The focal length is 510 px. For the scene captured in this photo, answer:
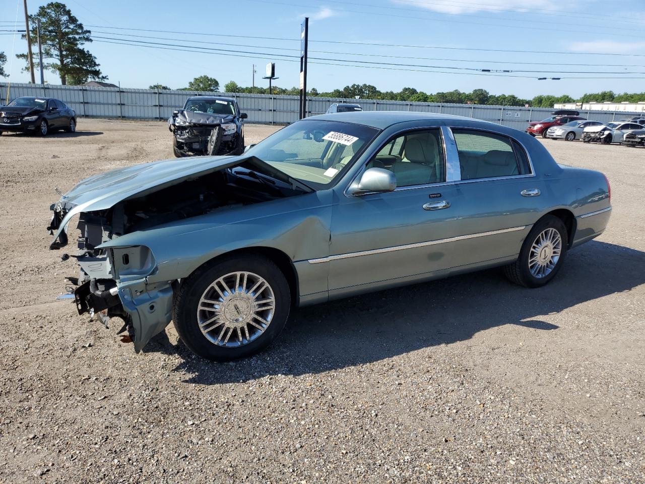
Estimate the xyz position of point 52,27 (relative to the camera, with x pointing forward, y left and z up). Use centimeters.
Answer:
(5322, 2833, 2247)

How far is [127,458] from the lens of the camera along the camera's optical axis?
8.66ft

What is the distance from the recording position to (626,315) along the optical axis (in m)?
4.81

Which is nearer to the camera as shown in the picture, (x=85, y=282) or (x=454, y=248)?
(x=85, y=282)

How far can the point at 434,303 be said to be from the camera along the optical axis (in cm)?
486

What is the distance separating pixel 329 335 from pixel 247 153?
210cm

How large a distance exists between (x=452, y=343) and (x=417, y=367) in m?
0.55

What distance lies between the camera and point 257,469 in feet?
8.53

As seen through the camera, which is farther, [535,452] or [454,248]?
[454,248]

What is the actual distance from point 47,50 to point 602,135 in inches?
2106

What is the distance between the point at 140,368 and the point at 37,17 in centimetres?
5722

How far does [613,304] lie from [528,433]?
2.73 m

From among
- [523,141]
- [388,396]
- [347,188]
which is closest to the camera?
[388,396]

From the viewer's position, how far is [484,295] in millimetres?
5137

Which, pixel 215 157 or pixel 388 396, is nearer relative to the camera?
pixel 388 396

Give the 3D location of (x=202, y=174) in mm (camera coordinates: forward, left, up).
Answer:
(3598, 848, 480)

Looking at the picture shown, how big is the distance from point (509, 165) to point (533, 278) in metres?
1.23

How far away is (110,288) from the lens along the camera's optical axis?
10.8ft

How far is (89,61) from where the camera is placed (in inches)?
2188

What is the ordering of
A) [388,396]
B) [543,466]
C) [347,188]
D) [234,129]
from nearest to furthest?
[543,466], [388,396], [347,188], [234,129]

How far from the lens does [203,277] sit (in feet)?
11.1

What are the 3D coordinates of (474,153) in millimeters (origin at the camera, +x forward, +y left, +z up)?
(4715, -1415, 826)

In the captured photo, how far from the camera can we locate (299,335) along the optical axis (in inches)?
161
